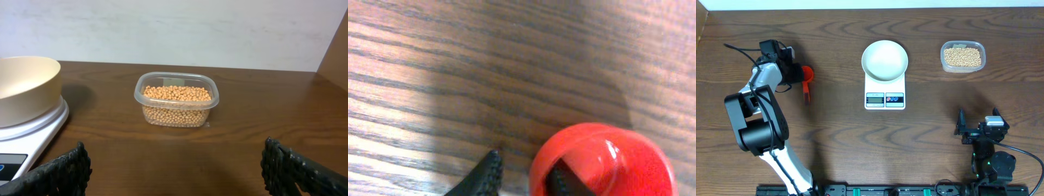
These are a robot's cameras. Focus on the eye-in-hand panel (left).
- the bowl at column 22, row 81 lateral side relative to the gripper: left
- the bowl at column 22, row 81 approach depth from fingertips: 0.256 metres
